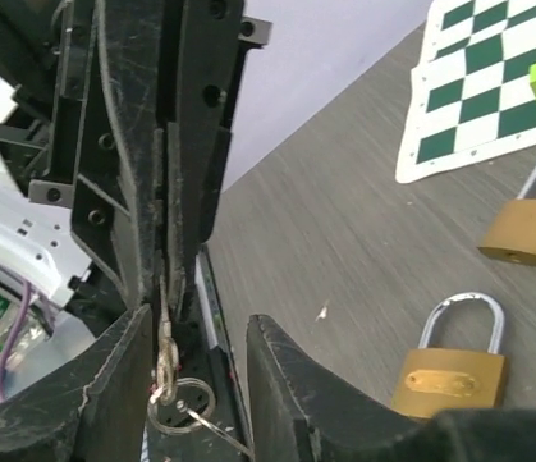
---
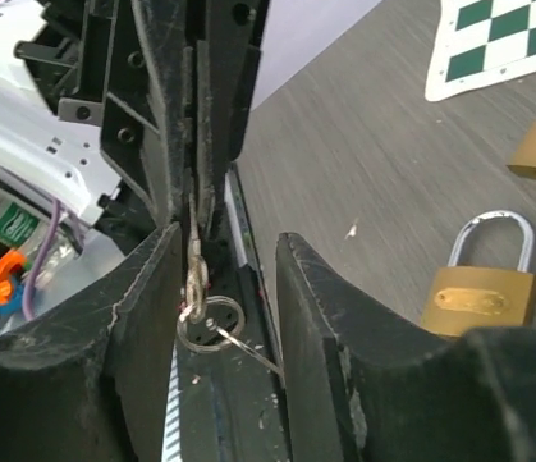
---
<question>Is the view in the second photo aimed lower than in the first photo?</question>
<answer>yes</answer>
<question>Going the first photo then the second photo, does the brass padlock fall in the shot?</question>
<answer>no</answer>
